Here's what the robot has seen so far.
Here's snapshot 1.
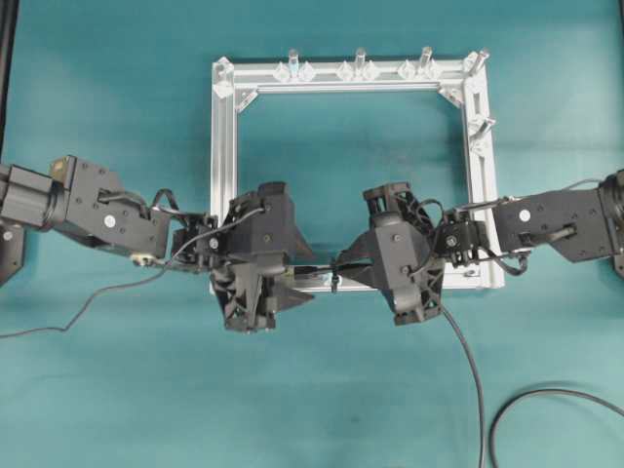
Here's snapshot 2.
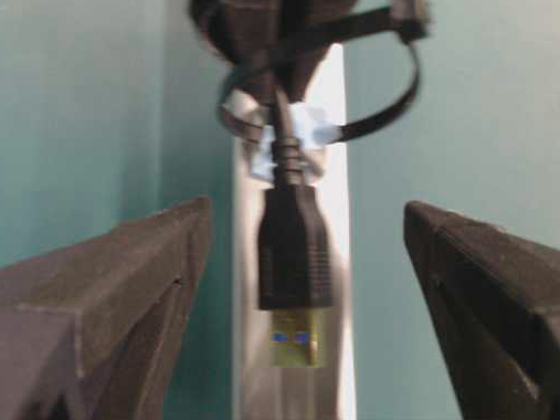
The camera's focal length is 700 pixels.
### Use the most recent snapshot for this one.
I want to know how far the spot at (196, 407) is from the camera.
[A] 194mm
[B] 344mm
A

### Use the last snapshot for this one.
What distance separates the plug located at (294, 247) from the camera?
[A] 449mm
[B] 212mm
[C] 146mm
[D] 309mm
C

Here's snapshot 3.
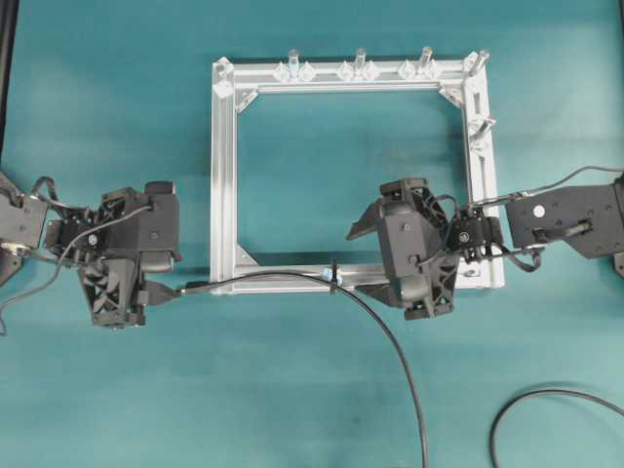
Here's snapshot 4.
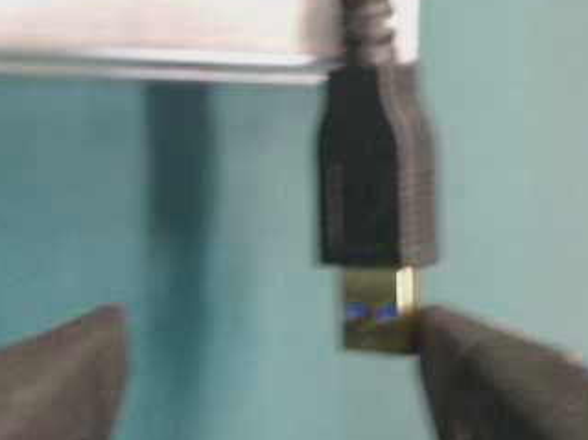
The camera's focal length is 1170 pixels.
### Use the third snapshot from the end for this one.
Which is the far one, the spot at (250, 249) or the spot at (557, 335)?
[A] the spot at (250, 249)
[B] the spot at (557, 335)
A

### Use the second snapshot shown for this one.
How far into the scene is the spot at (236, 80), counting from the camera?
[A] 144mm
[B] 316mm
A

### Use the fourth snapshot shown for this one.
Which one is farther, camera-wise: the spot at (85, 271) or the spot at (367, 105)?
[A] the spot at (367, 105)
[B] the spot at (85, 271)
B

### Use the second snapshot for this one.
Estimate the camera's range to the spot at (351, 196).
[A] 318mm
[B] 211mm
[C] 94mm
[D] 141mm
B

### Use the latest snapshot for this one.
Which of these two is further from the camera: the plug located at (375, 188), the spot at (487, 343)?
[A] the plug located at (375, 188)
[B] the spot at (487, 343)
A

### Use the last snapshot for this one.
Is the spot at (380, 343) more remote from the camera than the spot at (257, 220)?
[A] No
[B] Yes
A

